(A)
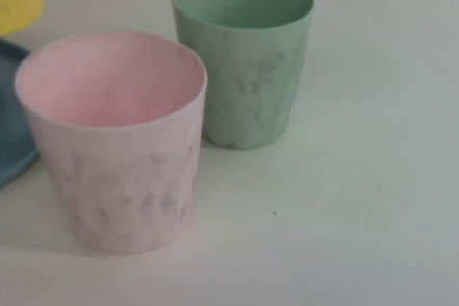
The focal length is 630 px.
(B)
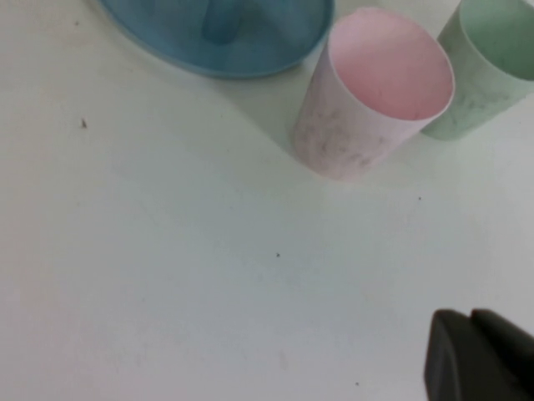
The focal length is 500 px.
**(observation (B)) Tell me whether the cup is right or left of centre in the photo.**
right

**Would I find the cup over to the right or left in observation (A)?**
left

